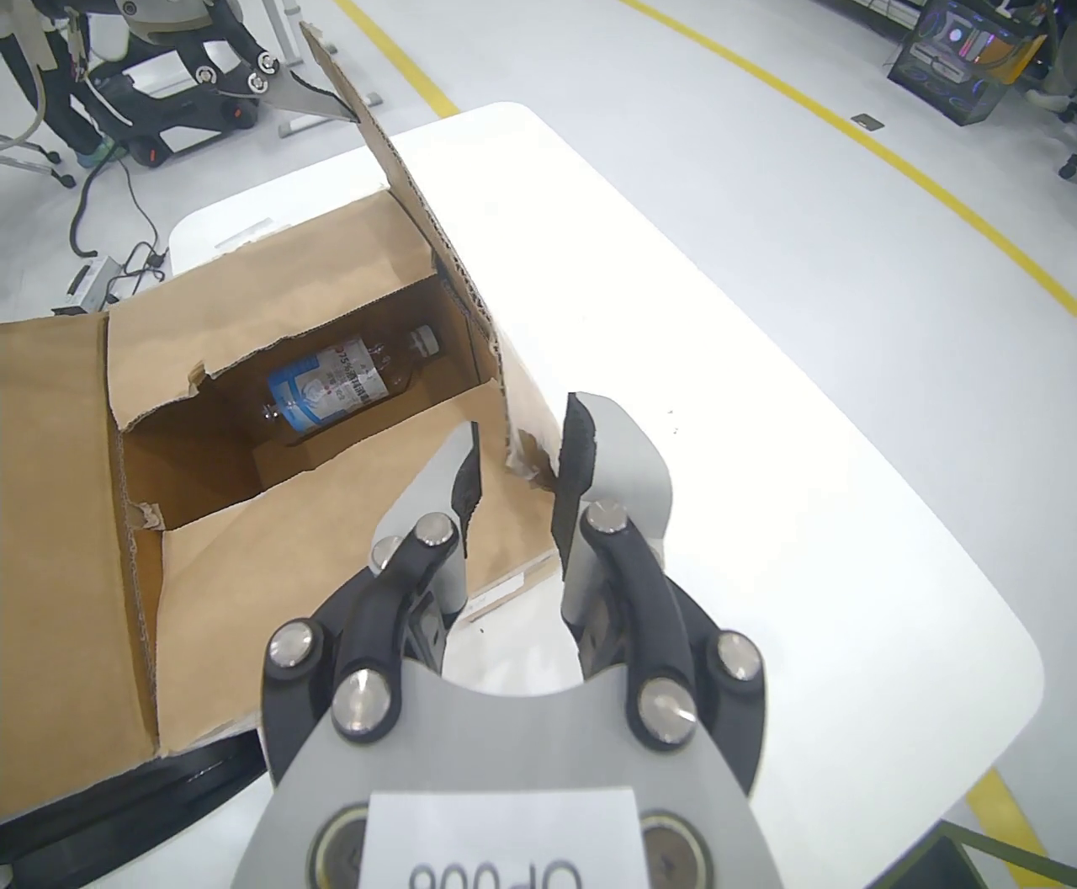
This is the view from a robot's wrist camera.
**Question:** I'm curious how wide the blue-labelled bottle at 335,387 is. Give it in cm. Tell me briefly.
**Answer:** A gripper closing on the blue-labelled bottle at 335,387 needs an opening of about 6.1 cm.

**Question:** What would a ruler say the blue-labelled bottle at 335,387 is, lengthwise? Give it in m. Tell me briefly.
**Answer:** At full length, the blue-labelled bottle at 335,387 measures close to 0.180 m.

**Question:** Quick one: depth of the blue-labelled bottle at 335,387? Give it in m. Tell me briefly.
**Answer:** The blue-labelled bottle at 335,387 is at a depth of 0.361 m.

